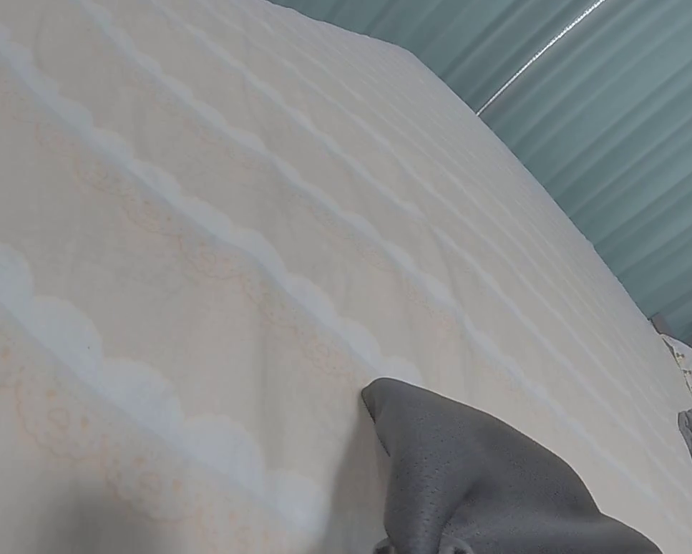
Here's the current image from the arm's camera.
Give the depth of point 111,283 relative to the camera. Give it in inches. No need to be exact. Around 4 inches.
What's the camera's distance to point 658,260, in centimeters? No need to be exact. Around 134 centimeters.
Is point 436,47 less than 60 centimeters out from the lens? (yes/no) No.
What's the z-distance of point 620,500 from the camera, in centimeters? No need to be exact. Around 20 centimeters.
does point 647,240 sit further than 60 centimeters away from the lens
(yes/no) Yes.
